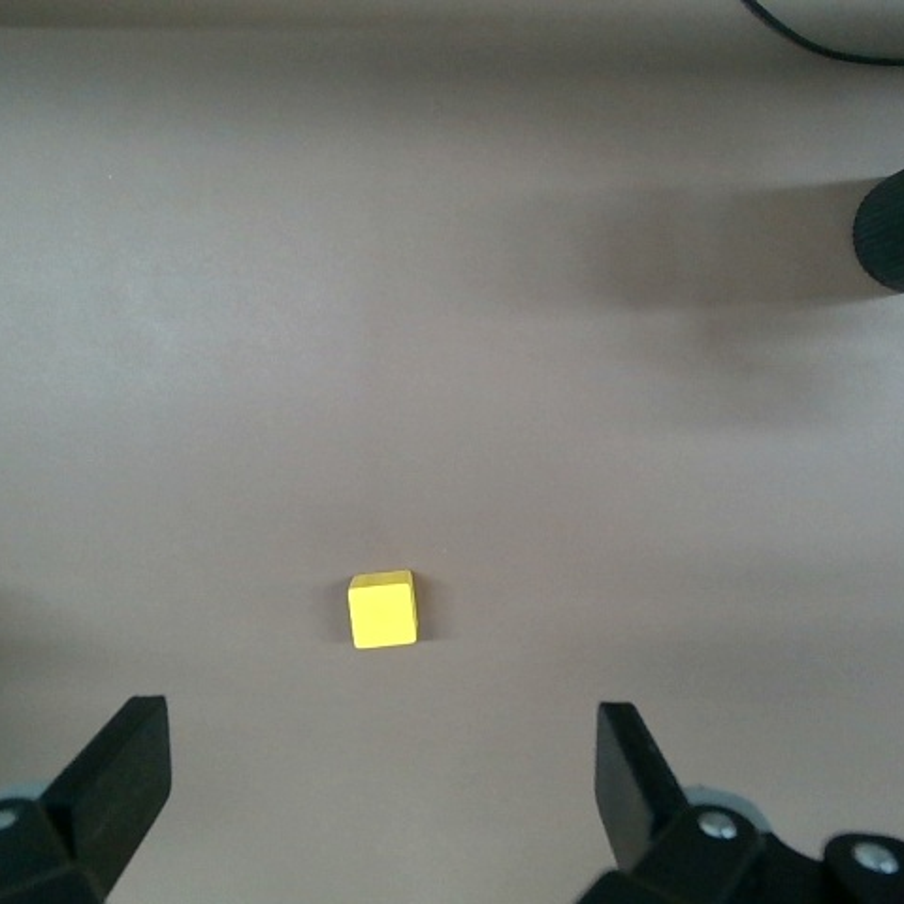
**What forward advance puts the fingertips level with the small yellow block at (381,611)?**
15.8 in

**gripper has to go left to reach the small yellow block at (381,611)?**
yes

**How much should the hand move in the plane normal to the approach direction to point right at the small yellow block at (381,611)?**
left by 1.2 in and down by 4.4 in

